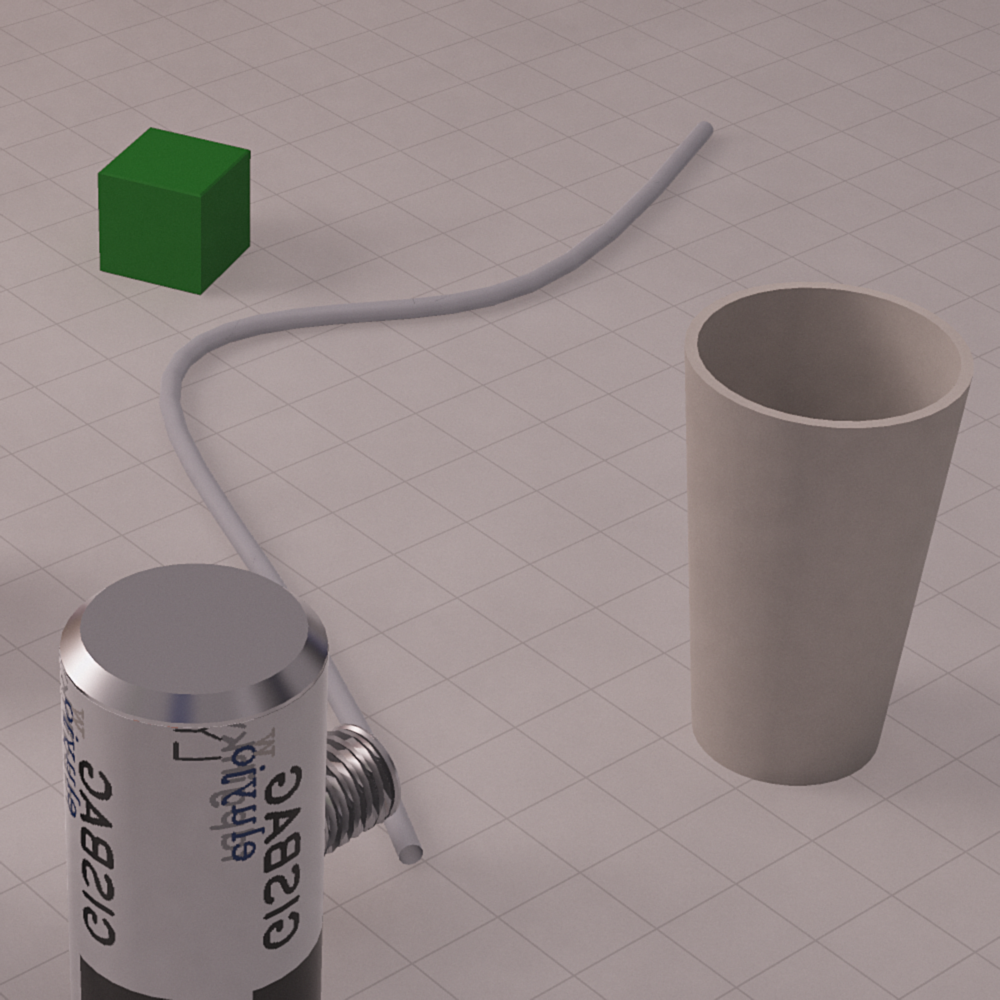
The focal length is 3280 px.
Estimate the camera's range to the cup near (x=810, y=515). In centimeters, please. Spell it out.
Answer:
Seventy-eight centimetres.
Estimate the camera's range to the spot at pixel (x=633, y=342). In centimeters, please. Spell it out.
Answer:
One hundred two centimetres.
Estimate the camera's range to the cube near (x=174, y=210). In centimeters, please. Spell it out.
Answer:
One hundred two centimetres.
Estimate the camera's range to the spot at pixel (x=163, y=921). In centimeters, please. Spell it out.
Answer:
Sixty-six centimetres.
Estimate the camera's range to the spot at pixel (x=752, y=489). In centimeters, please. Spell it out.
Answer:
Seventy-eight centimetres.
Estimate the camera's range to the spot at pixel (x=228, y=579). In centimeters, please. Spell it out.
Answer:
Sixty-six centimetres.
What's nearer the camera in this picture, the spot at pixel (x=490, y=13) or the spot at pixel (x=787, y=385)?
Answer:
The spot at pixel (x=787, y=385).
